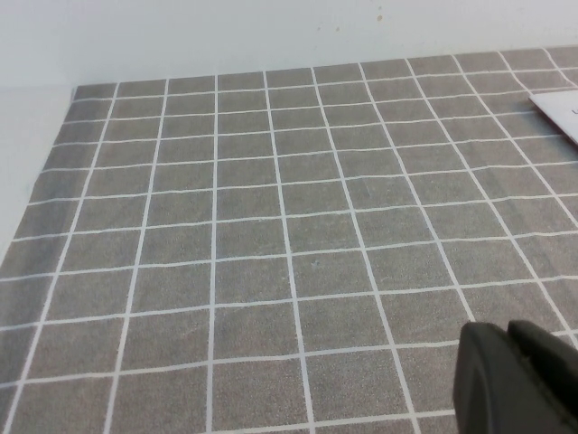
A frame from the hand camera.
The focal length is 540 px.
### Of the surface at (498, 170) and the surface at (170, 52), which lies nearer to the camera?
The surface at (498, 170)

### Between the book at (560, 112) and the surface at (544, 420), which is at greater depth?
The book at (560, 112)

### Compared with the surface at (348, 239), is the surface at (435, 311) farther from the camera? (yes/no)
No

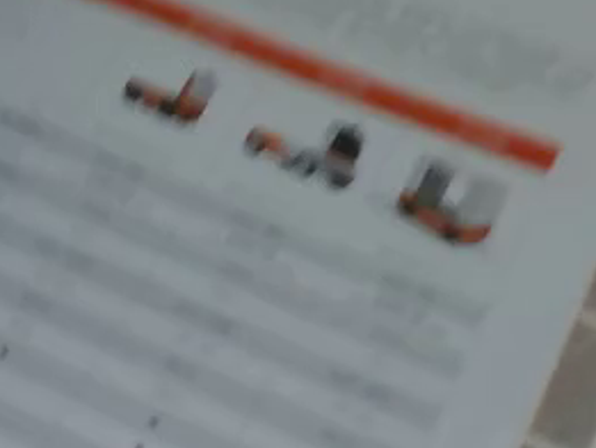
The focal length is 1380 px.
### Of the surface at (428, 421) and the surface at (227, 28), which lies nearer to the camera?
The surface at (428, 421)

